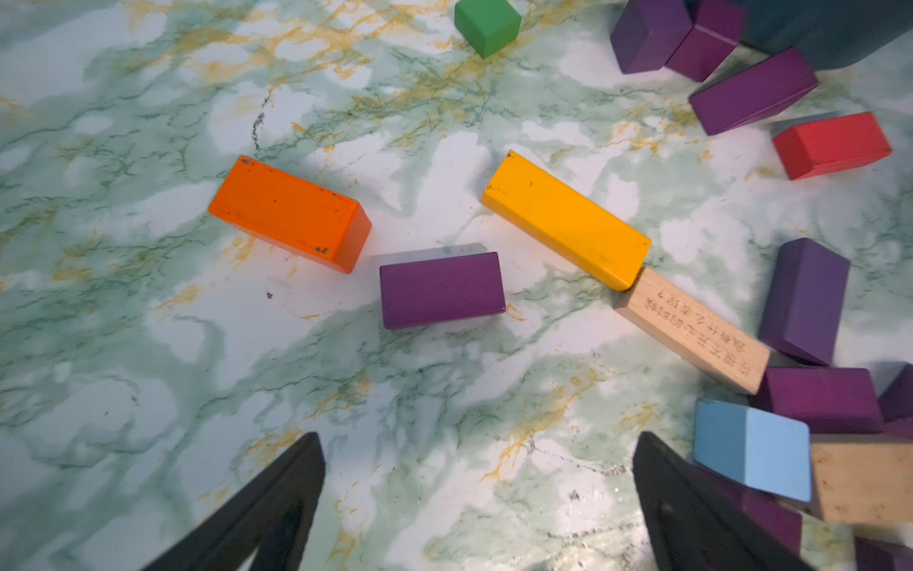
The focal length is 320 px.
- If the purple bar located at (448, 288) drifted to the left in the image and the small purple cube located at (711, 40) didn't move, would the two get closer horizontally?
- no
- A cursor meant for the purple bar located at (448, 288) was placed on the tan block located at (730, 355) by mistake. Which direction, as seen in this photo, corrects it: left or right?
- left
- If this photo were rotated a quarter turn anticlockwise, which part would the small purple cube located at (711, 40) end up in, top or bottom?
- top
